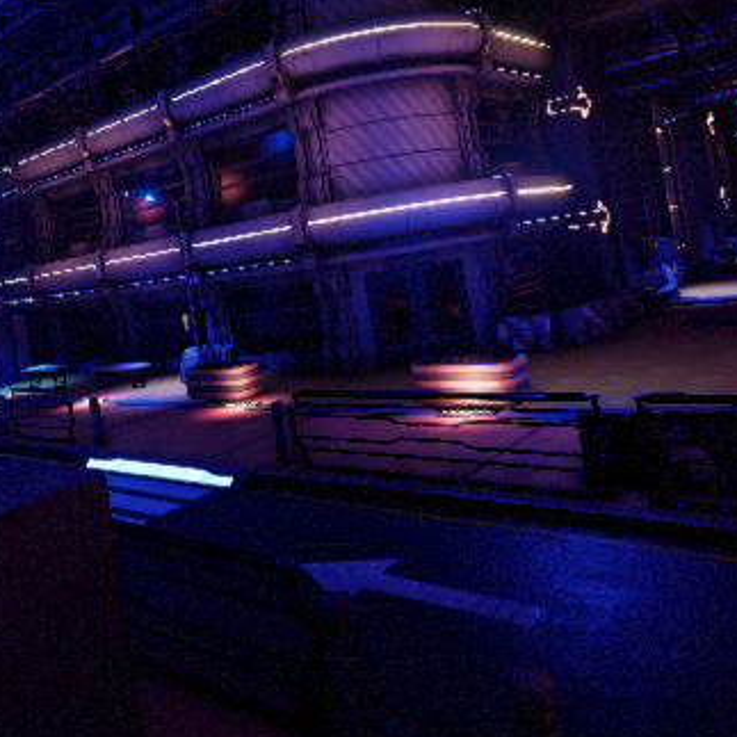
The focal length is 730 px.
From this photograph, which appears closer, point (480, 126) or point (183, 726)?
point (183, 726)

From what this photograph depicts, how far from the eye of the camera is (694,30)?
24036mm

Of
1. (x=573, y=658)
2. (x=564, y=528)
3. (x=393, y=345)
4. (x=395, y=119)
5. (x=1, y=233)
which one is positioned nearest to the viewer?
(x=573, y=658)

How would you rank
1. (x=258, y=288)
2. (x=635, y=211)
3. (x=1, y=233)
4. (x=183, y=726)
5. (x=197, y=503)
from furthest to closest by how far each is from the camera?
(x=1, y=233) > (x=635, y=211) > (x=258, y=288) > (x=197, y=503) > (x=183, y=726)

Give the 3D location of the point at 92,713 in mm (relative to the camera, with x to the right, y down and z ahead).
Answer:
(-1044, 1246, 2879)

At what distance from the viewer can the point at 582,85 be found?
2504 centimetres

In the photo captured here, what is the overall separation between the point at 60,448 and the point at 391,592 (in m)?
10.6

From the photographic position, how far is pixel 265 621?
26.1ft

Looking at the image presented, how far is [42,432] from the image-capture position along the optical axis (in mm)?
18238

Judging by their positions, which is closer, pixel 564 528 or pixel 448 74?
pixel 564 528

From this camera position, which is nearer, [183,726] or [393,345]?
[183,726]

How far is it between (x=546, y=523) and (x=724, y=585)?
2181 millimetres

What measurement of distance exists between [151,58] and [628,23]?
16.2m

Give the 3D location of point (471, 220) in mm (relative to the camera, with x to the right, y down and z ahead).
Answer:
(2667, -4072, 19559)

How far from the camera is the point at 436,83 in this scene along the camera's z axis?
777 inches

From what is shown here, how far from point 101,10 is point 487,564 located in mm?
21904

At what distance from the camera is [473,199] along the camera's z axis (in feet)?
63.5

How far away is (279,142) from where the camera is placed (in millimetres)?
20972

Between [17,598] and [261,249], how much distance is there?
18.7 metres

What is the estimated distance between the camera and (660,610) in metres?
7.39

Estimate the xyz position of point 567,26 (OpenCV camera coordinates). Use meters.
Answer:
(6.30, -11.00, 22.66)

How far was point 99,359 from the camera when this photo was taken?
92.6 feet

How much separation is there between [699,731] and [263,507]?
6.67 m
